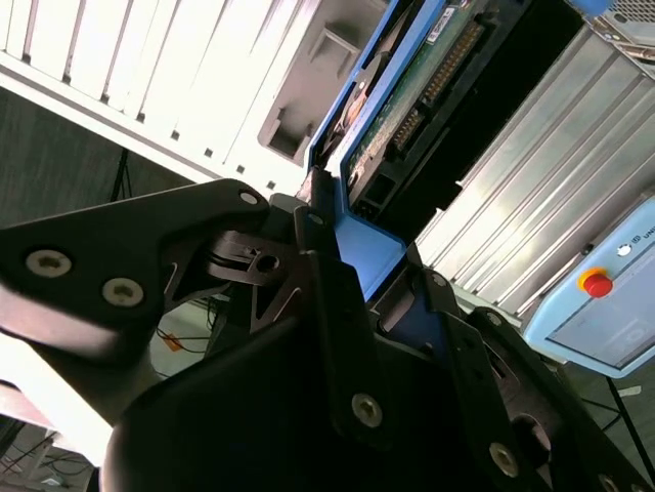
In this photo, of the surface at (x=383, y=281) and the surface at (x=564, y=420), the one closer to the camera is the surface at (x=564, y=420).
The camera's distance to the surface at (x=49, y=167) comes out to 130.8 cm.
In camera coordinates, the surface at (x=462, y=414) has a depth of 7.7 cm.
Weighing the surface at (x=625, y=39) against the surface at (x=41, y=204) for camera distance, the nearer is the surface at (x=625, y=39).
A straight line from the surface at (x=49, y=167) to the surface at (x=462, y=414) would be 156.7 cm long.
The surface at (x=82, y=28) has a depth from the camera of 39.4 cm.
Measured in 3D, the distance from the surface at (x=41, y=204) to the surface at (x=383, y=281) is 159.9 cm.
